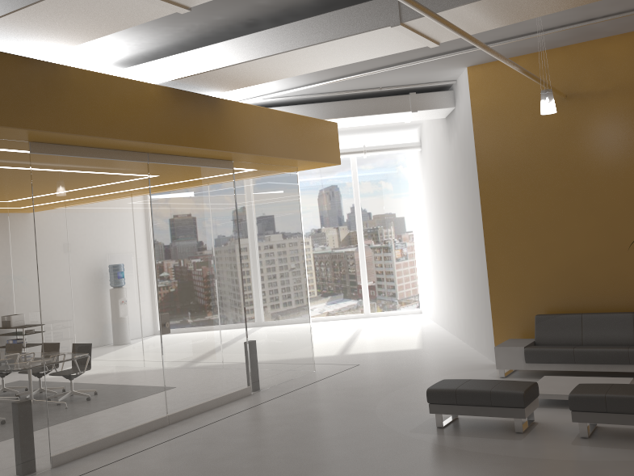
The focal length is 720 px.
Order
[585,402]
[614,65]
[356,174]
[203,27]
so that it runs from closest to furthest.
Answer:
[585,402] → [203,27] → [614,65] → [356,174]

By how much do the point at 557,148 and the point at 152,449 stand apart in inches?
270

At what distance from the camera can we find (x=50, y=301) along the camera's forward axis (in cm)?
722

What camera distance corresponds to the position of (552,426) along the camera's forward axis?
7.29 meters

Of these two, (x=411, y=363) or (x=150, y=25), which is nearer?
(x=150, y=25)

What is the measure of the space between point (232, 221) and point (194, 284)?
1.22 metres

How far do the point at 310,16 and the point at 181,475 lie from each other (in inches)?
194

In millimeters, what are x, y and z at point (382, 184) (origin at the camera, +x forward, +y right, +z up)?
(19026, 1725, 1414)

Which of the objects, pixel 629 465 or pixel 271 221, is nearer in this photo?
pixel 629 465

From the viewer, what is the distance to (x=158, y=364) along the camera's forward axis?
27.9 feet

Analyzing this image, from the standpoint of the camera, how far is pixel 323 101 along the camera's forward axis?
12.5m

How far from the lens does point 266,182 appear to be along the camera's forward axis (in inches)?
424

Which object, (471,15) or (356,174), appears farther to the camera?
(356,174)

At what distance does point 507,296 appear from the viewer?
10785 mm

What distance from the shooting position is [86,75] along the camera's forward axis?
7.20 m

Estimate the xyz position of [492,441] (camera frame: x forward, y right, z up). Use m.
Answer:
(6.91, 1.65, -1.92)

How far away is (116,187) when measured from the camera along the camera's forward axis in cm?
813

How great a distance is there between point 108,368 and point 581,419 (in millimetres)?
4847

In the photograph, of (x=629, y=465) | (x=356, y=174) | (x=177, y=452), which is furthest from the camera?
(x=356, y=174)

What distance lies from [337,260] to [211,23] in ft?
38.7

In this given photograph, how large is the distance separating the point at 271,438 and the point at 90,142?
3.68 meters

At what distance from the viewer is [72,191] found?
7.56 metres

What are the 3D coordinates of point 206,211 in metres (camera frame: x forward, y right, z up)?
(9.50, -1.48, 0.36)
